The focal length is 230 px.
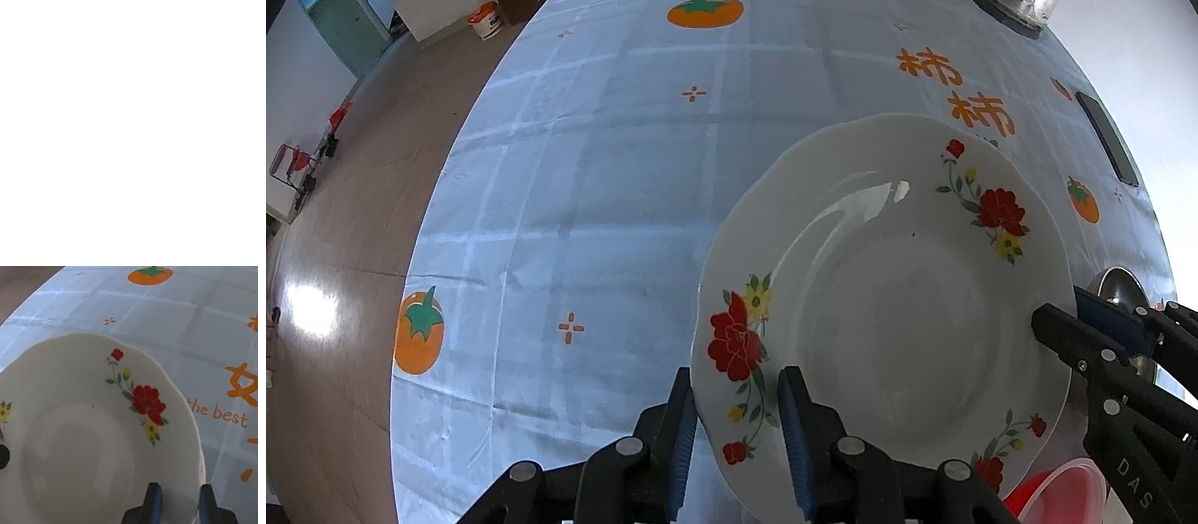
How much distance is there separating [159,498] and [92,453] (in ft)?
0.205

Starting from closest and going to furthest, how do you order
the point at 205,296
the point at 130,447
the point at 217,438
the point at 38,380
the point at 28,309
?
the point at 130,447 → the point at 38,380 → the point at 217,438 → the point at 205,296 → the point at 28,309

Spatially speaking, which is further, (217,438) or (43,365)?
(217,438)

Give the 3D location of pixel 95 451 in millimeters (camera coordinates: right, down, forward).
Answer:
(-24, 37, 152)

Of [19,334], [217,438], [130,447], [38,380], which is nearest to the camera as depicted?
[130,447]

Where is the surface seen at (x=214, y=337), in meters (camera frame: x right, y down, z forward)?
(0.114, -0.083, 0.296)

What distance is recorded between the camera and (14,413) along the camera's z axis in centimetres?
16.8

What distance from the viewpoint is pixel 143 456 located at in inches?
5.35

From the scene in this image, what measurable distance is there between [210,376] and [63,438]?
0.600ft

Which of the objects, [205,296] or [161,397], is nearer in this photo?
[161,397]

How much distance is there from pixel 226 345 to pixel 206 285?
167 millimetres

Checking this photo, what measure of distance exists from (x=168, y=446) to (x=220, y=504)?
0.365 feet

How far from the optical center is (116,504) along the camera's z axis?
0.447ft

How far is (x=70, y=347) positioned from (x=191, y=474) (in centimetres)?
11.3

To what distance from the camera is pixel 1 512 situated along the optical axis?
142 mm

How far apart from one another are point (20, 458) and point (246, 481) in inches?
8.04

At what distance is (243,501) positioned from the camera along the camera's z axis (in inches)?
7.02

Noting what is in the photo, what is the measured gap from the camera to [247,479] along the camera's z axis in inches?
7.42

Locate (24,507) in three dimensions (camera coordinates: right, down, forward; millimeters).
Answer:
(-86, 80, 150)

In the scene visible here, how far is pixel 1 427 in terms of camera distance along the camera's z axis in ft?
0.538

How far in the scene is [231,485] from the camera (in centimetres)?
18.9

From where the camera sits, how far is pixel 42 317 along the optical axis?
1.365 ft

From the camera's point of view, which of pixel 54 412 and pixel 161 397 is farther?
pixel 54 412
